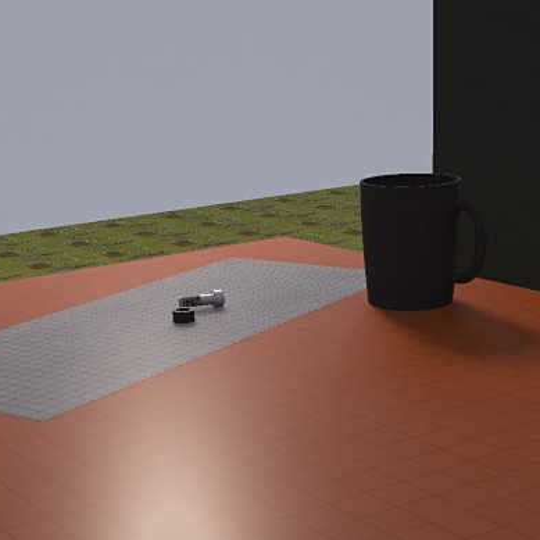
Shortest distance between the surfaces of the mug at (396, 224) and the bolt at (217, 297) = 0.129m
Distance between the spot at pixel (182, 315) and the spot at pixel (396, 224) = 0.201m
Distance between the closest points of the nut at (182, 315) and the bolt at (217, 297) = 0.021m
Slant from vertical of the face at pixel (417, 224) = 2 deg
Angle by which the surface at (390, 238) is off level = 87 deg
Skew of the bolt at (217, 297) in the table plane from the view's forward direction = 69 deg
